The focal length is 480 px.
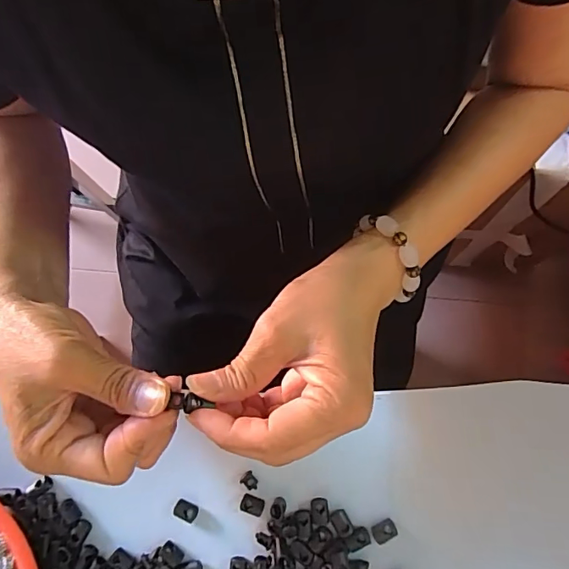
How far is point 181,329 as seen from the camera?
507 millimetres

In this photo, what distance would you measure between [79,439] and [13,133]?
0.237 meters

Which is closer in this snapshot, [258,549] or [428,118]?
[258,549]

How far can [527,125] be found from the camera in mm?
311

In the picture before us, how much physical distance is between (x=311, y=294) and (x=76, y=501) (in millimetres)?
219

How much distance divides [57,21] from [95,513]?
0.288 m

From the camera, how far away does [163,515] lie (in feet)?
1.026

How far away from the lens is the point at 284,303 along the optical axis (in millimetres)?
246

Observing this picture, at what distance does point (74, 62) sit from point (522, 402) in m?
0.316

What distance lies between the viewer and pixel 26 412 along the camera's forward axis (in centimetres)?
23.7

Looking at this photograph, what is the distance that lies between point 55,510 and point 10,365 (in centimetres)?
13.8

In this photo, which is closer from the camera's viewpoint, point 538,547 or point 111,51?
point 111,51

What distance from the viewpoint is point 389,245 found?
10.63 inches

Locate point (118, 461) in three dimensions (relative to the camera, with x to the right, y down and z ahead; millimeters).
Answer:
(-82, 88, 238)

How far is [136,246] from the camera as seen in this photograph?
1.734ft

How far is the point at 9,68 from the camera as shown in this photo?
22.2cm

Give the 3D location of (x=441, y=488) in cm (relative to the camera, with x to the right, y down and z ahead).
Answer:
(9.9, 12.9, 30.2)

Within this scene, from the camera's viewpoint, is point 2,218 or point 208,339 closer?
point 2,218

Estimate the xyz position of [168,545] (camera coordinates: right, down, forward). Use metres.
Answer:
(-0.075, 0.168, 0.308)

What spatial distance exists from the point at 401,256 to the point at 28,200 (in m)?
0.254

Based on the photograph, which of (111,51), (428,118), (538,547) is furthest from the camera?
(428,118)

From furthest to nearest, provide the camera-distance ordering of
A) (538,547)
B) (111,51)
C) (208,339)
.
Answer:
(208,339) > (538,547) > (111,51)

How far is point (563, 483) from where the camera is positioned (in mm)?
296
